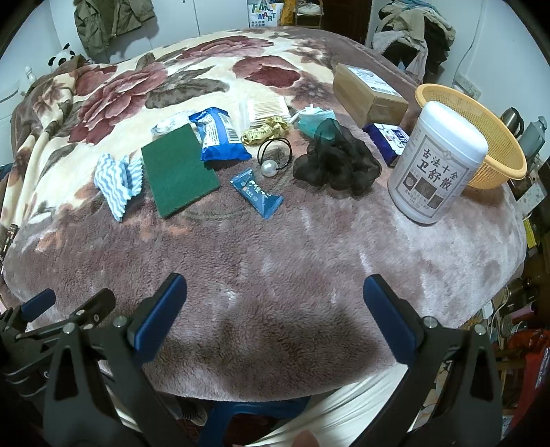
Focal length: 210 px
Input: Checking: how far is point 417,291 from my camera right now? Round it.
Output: 18 cm
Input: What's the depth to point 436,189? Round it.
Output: 19 cm
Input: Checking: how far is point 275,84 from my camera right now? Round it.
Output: 41 cm
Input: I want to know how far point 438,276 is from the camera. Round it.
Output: 19 cm
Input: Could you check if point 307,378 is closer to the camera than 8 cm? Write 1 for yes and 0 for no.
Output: 0
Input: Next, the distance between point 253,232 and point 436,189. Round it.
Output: 22 cm
